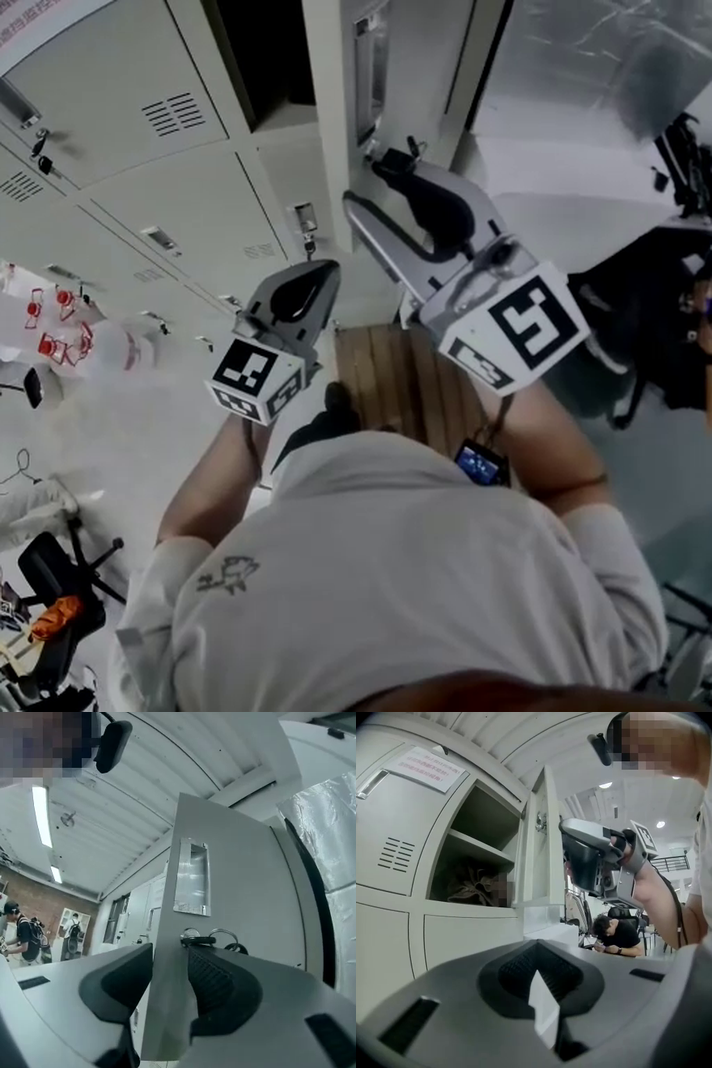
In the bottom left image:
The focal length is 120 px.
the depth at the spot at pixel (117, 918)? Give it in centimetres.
It's about 320.4 cm away.
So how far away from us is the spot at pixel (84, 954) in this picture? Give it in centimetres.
About 345.9 cm.
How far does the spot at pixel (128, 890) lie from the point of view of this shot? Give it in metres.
About 3.094 m.
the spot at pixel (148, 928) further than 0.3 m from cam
Yes.
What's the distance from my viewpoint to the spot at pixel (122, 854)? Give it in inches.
It's 81.5 in away.
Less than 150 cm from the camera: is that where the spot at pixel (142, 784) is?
Yes.
